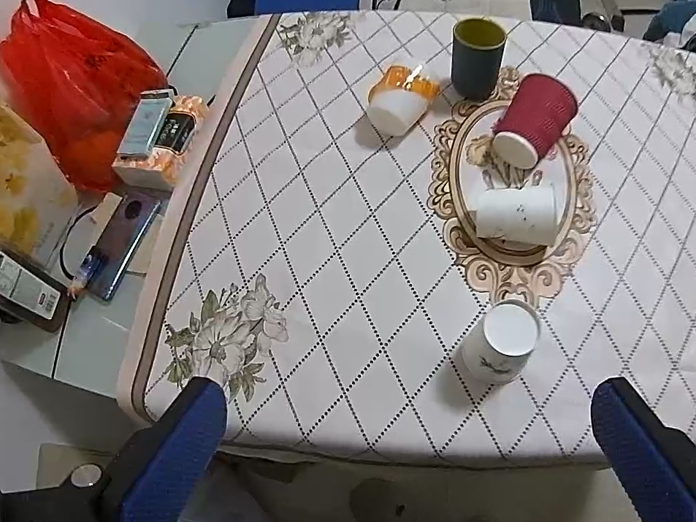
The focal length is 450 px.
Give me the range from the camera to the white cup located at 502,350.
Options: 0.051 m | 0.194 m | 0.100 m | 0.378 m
0.378 m
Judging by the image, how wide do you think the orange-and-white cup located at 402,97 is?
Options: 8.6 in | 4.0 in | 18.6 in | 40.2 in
4.0 in
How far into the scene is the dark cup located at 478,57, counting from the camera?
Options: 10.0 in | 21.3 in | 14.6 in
21.3 in
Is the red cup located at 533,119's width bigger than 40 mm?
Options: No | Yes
Yes
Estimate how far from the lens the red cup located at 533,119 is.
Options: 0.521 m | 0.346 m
0.521 m
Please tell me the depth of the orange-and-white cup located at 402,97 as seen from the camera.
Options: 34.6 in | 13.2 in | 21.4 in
21.4 in
